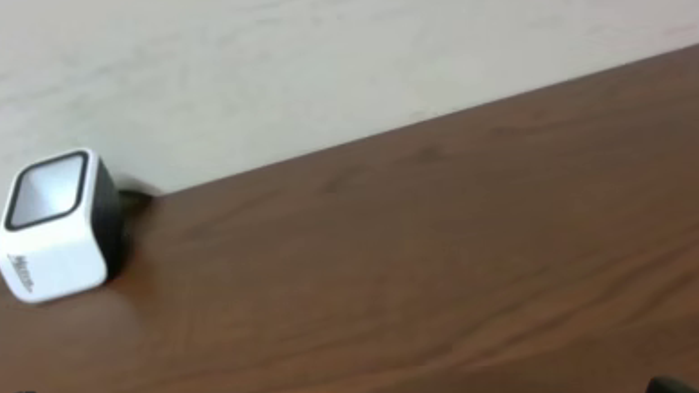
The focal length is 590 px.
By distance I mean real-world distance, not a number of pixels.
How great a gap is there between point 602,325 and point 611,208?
113 mm

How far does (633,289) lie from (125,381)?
1.030 ft

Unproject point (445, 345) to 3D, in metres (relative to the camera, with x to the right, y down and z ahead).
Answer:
(0.054, 0.084, 0.326)

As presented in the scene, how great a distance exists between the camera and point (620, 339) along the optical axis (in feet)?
0.98

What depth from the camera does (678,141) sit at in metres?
0.45

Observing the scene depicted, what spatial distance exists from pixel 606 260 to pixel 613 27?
0.32 meters

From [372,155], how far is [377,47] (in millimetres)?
103

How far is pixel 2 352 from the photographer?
0.43 m

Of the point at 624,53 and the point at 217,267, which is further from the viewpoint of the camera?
the point at 624,53

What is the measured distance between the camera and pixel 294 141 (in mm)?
601

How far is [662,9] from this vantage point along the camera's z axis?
57.5 centimetres

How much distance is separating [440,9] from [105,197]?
0.35 m

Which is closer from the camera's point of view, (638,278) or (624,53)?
(638,278)

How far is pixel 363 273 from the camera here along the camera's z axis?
0.40 m

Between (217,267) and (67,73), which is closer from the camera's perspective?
(217,267)

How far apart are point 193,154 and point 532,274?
1.227ft

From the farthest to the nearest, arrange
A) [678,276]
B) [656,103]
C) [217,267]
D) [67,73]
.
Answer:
1. [67,73]
2. [656,103]
3. [217,267]
4. [678,276]

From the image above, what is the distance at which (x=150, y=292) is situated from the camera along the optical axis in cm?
45.5

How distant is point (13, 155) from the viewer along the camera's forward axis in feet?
1.92

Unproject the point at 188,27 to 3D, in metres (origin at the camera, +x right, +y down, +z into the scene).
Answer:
(-0.149, -0.155, 0.543)

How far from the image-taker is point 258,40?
0.55 meters

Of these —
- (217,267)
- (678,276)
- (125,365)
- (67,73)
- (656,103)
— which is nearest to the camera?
(678,276)

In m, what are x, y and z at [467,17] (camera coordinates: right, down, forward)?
(0.110, -0.168, 0.561)
